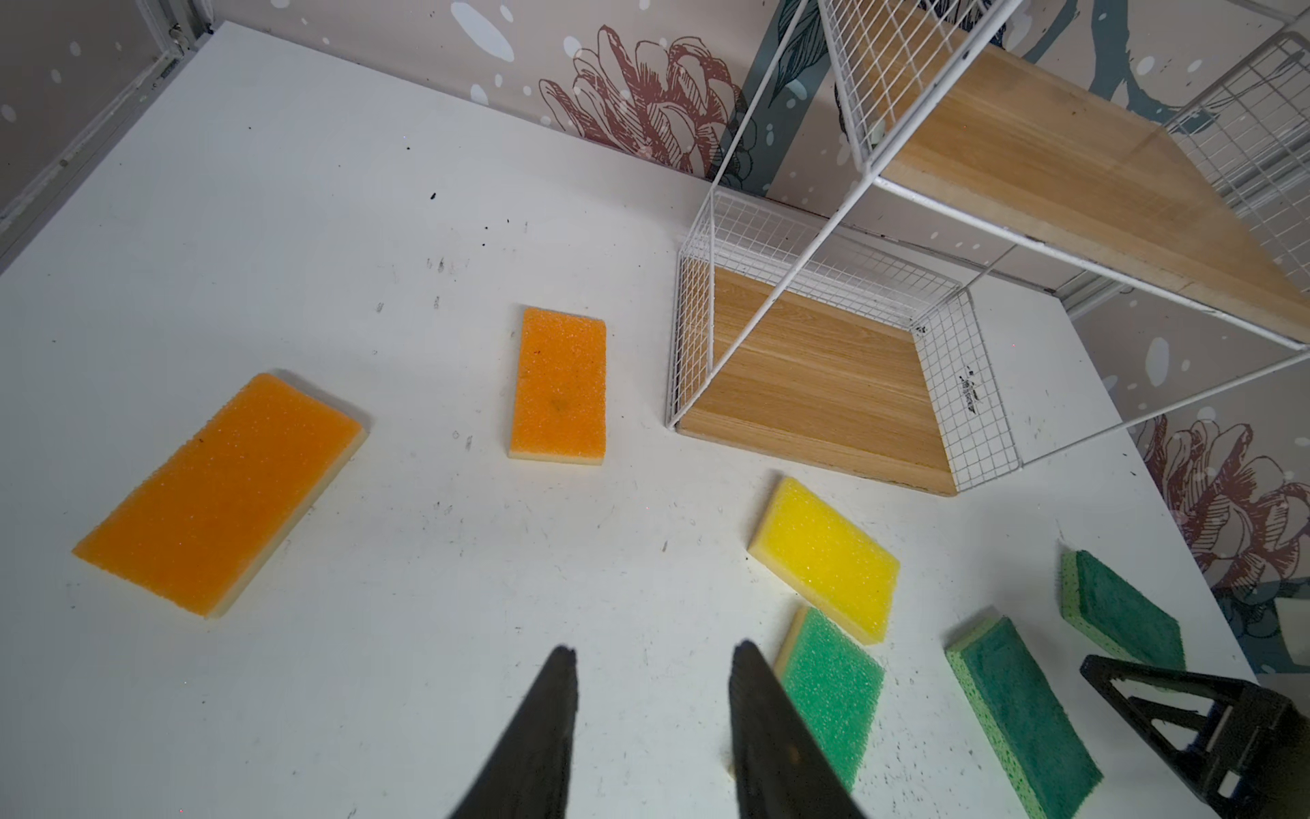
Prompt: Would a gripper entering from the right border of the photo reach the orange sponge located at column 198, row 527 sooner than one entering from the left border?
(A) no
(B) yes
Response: (A)

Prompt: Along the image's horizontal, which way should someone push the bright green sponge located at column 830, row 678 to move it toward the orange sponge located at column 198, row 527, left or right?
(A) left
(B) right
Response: (A)

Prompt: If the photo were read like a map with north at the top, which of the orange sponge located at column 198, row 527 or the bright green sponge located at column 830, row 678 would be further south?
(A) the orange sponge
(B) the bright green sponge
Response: (B)

